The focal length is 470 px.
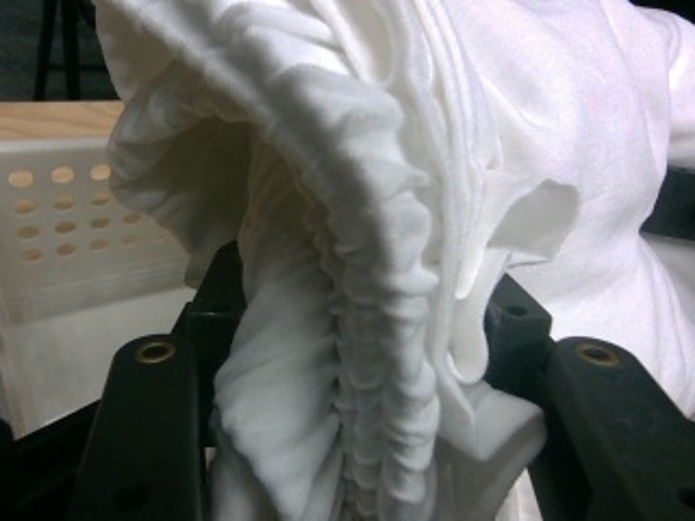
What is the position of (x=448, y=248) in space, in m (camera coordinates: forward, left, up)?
(0.070, -0.014, 0.002)

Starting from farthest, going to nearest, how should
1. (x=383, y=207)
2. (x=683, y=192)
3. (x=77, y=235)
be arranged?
(x=77, y=235) > (x=683, y=192) > (x=383, y=207)

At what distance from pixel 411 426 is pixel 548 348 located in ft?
0.091

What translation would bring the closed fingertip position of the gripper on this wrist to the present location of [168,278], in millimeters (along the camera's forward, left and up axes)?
(136, 97, -3)

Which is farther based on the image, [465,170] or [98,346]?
[98,346]

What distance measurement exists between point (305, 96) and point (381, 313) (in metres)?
0.031

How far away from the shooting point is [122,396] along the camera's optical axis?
0.202ft

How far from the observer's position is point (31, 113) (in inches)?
11.03

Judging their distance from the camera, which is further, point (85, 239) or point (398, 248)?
point (85, 239)

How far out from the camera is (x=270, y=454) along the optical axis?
67 mm

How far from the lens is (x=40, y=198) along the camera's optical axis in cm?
18.3

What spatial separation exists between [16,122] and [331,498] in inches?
12.19

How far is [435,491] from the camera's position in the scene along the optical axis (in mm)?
72

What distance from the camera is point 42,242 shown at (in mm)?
199

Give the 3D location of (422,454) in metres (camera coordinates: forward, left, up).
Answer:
(0.068, -0.010, -0.028)

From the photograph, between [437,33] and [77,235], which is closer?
[437,33]

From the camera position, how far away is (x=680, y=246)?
0.181 meters

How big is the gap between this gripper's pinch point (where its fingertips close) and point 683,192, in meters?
0.132

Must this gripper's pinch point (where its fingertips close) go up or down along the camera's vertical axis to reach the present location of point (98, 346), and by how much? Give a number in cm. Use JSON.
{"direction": "down", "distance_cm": 3.3}

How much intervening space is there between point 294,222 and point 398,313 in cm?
2.7

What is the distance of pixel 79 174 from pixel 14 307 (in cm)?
7.4

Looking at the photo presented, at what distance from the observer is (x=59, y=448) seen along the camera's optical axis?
6.3 cm

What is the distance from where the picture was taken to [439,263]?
0.229 ft

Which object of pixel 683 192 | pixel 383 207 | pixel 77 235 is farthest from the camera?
pixel 77 235

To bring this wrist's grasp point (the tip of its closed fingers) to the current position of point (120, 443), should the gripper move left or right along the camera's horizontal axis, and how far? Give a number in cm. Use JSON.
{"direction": "left", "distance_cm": 2.6}

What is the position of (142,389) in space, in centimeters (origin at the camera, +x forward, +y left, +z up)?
(6.3, 2.9, -1.8)

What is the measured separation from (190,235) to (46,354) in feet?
0.475
